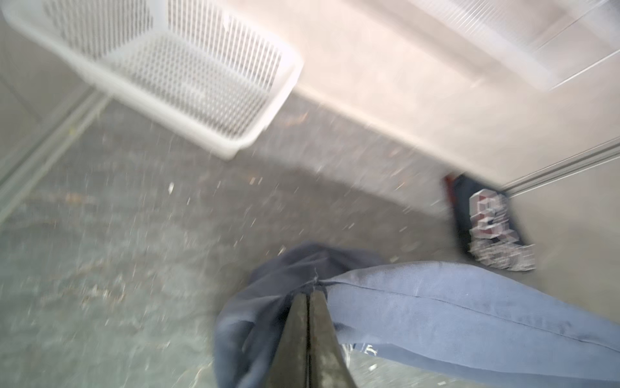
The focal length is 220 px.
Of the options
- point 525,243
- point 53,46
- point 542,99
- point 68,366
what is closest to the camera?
point 68,366

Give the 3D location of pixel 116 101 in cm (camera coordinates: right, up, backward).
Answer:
(-34.7, 14.4, -39.0)

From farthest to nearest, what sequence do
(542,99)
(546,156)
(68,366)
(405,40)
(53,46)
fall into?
(546,156) > (542,99) > (405,40) > (53,46) > (68,366)

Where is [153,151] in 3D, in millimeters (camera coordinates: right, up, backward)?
(-271, 58, -375)

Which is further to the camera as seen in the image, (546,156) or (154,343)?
(546,156)

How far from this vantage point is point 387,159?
607mm

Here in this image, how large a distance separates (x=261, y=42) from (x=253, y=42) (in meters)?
0.017

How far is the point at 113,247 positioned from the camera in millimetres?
299

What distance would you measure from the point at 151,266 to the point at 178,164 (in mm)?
162

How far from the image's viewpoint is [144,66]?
1.425 feet

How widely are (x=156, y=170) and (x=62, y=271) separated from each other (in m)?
0.163

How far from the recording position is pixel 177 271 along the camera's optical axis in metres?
0.315

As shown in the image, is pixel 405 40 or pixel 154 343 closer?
pixel 154 343

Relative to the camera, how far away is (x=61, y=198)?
30.1 centimetres

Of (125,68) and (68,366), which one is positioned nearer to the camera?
(68,366)

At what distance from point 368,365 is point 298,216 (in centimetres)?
25.9

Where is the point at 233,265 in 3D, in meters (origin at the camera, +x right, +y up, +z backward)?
(-0.121, -0.116, -0.345)

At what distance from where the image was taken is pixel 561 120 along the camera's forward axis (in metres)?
0.557

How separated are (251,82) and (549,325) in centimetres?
57.9

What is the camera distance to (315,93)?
59.7cm

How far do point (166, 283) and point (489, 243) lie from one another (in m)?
0.702

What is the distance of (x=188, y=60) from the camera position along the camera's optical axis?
1.577 feet

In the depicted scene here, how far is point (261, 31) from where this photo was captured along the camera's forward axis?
0.448m
